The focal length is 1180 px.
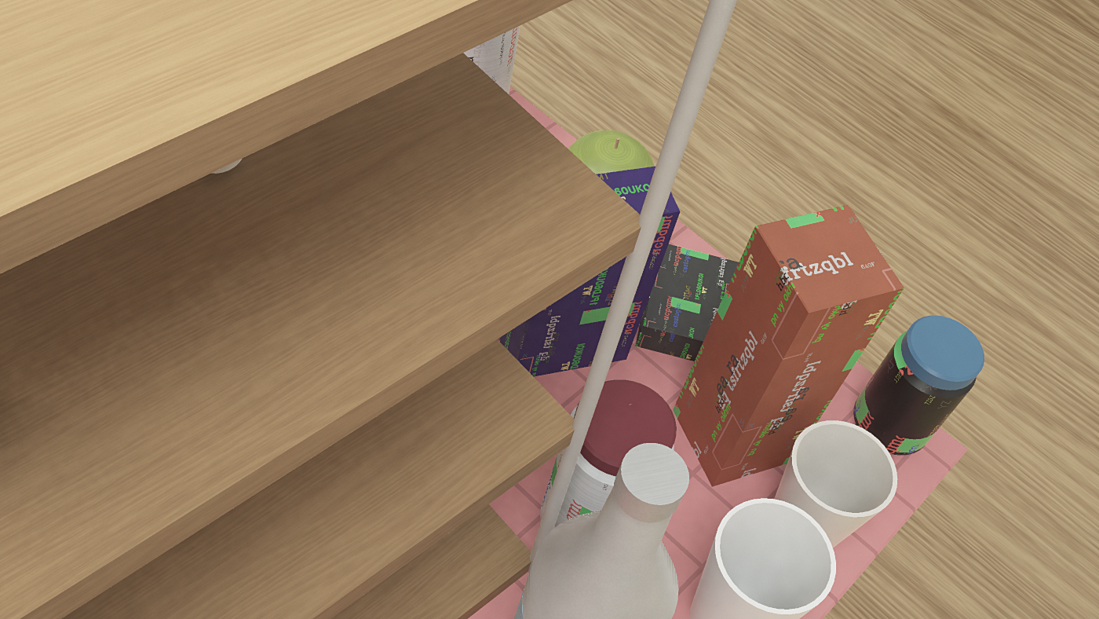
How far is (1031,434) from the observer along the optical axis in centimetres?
183.1

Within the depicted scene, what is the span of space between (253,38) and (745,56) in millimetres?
2057

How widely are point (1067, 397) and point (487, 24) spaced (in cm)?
178.7

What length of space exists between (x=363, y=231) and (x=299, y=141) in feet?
0.183

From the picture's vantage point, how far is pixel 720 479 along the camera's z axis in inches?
33.46

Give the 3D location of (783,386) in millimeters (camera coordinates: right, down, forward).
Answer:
(150, 50, 757)

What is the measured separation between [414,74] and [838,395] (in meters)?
0.671

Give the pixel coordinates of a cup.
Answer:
(838, 477)

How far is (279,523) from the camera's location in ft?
1.929

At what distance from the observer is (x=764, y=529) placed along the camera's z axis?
75.1cm

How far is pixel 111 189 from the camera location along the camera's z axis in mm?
268

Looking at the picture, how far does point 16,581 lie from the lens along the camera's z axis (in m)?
0.379

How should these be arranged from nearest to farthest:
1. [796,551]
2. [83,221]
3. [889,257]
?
[83,221], [796,551], [889,257]

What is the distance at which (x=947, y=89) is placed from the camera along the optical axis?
7.514 feet

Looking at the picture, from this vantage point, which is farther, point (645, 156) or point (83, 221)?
point (645, 156)

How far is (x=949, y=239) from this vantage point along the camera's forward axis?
205.2cm

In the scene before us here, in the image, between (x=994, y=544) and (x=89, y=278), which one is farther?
(x=994, y=544)

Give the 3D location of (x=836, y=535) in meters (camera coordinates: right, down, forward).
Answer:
(0.192, 0.151, 0.790)
